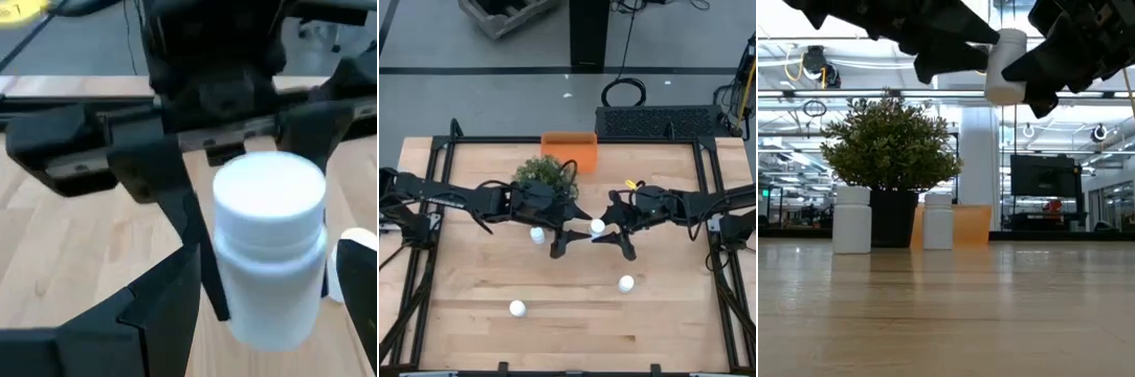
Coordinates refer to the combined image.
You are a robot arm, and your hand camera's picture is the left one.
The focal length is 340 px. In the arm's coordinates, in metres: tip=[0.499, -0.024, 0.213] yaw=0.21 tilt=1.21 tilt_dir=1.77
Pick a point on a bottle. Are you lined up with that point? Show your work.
Bottle: at (270, 251)
Going straight down, the gripper lands at: (266, 251)
Gap right in the picture ≈ 0.000 m
Gap up in the picture ≈ -0.006 m
Picture right, in the arm's axes = (cos(yaw), sin(yaw)) = (cos(0.21), sin(0.21)) = (0.978, 0.208)
Picture up, in the arm's axes = (-sin(yaw), cos(yaw)) = (-0.208, 0.978)
Move = gap right * picture right + gap up * picture up = 0.000 * (0.978, 0.208) + (-0.006) * (-0.208, 0.978) = (0.001, -0.006) m
New position = tip + move = (0.499, -0.024) + (0.001, -0.006) = (0.500, -0.030) m
Length of the move = sqrt(0.001^2 + (-0.006)^2) = 0.006 m
Lined up (within 0.02 m)? 0.006 < 0.02, so yes
